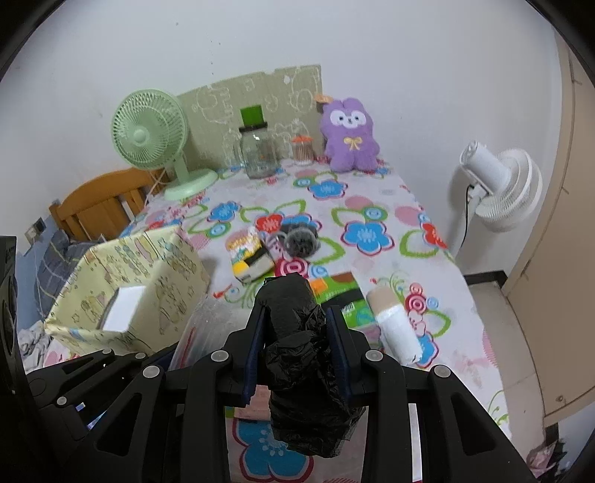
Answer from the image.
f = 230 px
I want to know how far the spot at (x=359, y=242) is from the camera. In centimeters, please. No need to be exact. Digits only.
33
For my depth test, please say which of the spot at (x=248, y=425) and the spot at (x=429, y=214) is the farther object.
spot at (x=429, y=214)
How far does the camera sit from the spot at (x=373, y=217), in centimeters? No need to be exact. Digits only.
37
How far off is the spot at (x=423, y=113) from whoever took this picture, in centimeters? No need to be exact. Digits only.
52
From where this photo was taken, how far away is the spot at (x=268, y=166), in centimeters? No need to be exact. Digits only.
54
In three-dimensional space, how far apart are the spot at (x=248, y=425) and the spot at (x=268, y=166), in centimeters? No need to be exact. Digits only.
54
